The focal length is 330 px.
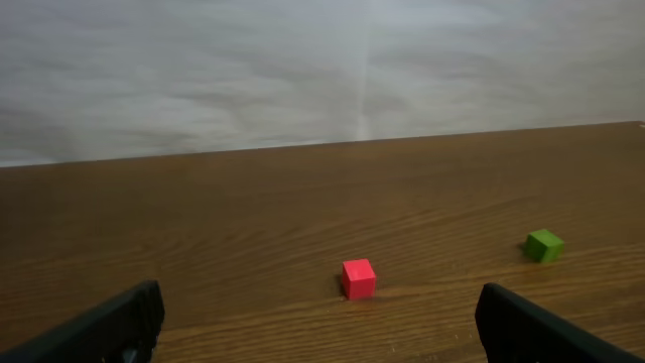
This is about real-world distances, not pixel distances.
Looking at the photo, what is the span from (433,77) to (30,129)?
72.4cm

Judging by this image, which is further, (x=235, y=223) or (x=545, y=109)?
(x=545, y=109)

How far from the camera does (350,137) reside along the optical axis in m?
0.675

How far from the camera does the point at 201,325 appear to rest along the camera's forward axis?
0.955 ft

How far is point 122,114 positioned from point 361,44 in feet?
1.423

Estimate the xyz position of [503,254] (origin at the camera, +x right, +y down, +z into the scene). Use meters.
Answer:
(0.220, 0.085, 0.380)

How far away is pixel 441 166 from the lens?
1.905ft

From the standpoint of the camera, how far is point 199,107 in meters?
0.576

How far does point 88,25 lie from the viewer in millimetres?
481

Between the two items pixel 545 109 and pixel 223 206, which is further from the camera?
pixel 545 109

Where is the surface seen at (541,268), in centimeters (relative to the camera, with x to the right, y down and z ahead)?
(25.2, 9.6, 36.1)

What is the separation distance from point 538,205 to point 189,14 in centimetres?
60.2

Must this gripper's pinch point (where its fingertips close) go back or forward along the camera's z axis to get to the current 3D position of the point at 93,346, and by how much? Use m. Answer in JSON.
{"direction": "back", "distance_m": 0.024}

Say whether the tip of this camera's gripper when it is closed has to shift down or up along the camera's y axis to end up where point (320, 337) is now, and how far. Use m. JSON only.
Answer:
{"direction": "down", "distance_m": 0.099}

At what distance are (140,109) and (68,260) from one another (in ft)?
0.951

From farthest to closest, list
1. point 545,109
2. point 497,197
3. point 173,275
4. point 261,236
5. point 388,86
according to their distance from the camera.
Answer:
1. point 545,109
2. point 388,86
3. point 497,197
4. point 261,236
5. point 173,275

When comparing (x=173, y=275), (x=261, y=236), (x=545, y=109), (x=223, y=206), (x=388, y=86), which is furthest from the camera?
(x=545, y=109)

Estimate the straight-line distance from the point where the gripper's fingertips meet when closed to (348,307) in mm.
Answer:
233

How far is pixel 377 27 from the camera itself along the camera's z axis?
1.908 feet

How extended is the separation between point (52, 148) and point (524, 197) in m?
0.773

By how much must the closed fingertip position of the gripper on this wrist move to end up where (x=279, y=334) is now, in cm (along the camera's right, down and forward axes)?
(-3.2, 9.7, 18.9)

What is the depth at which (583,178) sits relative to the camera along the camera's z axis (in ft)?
1.812

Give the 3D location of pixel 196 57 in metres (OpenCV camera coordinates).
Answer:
(-0.197, -0.205, 0.537)

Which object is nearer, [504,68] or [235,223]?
[235,223]

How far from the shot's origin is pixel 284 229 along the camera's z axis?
415mm

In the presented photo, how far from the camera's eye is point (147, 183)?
509 millimetres

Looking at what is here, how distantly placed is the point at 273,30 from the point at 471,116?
462 mm
